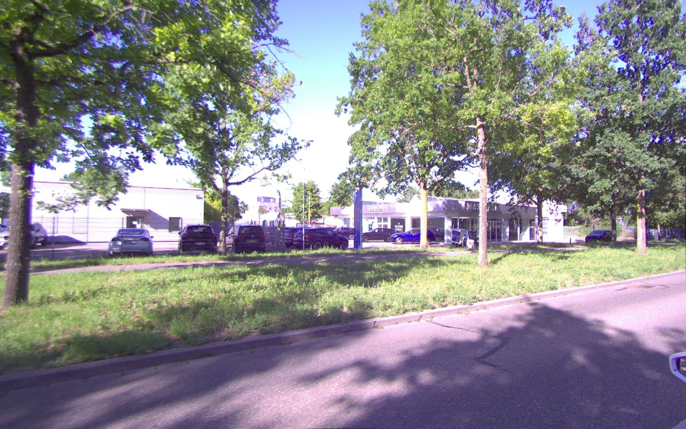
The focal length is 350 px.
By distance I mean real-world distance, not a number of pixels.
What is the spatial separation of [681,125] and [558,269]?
1418 centimetres

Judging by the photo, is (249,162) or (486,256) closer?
(486,256)

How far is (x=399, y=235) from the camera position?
38163 millimetres

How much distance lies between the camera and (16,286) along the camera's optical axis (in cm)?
557

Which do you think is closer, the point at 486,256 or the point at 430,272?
the point at 430,272

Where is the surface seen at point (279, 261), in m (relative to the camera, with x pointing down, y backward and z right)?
(1.33, -10.90, -2.04)

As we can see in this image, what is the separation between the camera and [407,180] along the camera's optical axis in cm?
2200

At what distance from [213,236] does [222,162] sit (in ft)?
49.2

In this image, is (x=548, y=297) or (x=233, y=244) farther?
(x=233, y=244)

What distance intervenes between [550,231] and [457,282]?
2133 inches

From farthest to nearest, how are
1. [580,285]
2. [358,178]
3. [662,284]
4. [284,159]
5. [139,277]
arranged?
[358,178]
[284,159]
[662,284]
[580,285]
[139,277]

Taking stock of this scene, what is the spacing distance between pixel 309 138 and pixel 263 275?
1072 cm

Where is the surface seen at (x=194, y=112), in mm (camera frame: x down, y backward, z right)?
(-1284, -4480, -1921)

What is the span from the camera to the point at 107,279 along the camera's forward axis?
7.80 meters

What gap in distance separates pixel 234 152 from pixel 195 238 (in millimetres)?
14978

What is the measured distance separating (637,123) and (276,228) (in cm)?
1961

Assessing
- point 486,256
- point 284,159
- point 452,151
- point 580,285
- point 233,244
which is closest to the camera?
point 580,285

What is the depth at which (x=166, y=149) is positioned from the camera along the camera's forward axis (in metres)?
4.54

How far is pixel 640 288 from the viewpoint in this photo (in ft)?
27.8

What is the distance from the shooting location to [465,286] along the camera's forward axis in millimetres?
7546

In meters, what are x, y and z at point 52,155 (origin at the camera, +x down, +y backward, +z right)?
(-1.41, -8.39, -7.00)

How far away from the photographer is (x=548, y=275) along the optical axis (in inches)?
360

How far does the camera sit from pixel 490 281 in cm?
835
